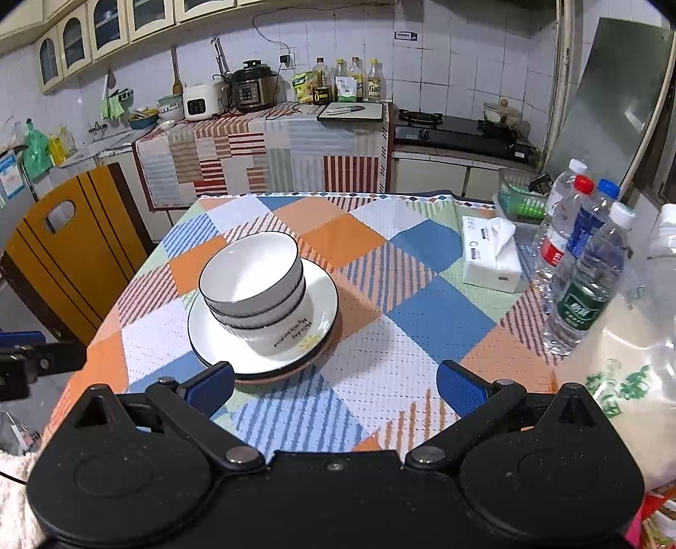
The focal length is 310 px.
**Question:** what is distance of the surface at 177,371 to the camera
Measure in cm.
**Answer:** Approx. 38.6 cm

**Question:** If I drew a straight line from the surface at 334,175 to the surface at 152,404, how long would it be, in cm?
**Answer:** Approx. 142.8 cm

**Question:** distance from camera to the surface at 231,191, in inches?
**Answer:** Approx. 59.2 in

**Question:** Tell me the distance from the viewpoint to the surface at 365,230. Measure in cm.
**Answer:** Approx. 59.0 cm

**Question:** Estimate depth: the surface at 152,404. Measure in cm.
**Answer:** Approx. 7.6 cm

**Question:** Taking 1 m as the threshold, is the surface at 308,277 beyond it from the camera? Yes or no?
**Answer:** No

